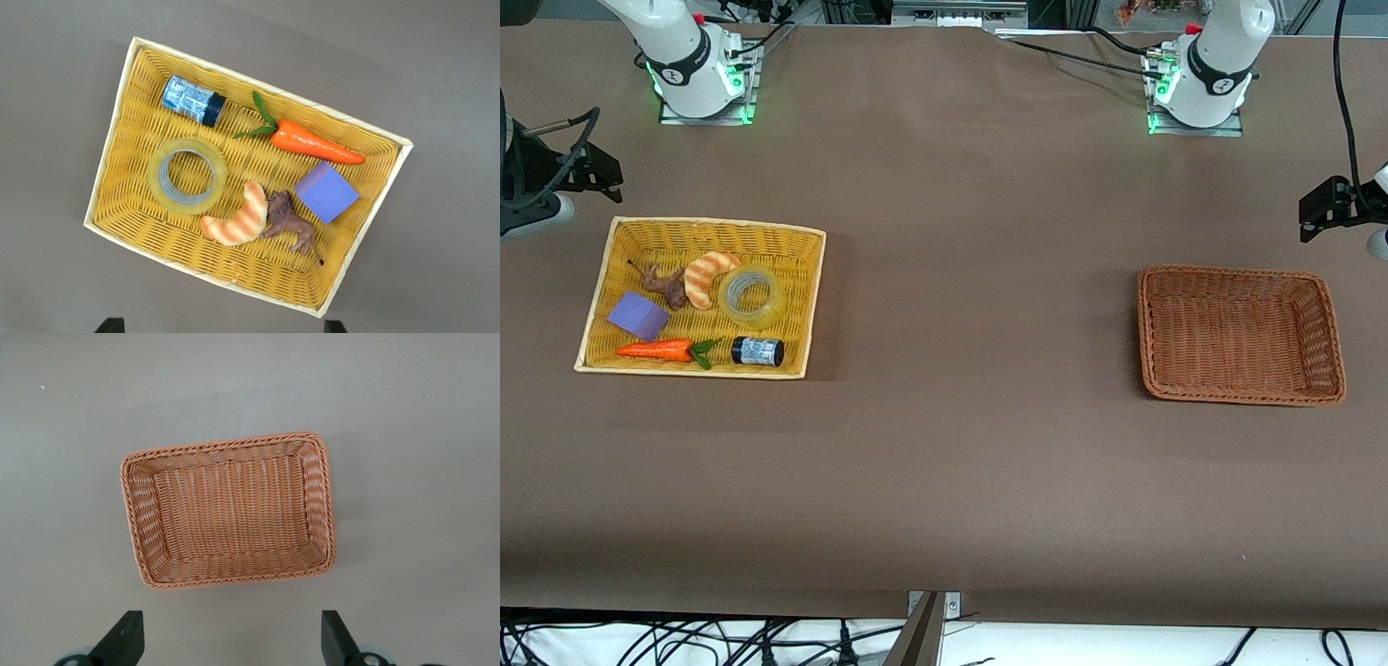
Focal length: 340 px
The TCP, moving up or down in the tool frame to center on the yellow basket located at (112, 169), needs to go 7.4 cm up.
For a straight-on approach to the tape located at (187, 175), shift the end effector 8.5 cm left and 6.2 cm up.
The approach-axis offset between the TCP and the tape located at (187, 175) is 37.9 cm.
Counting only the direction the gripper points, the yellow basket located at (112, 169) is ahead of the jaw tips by 33.7 cm.
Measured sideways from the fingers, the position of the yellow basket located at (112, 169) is 18.5 cm left.
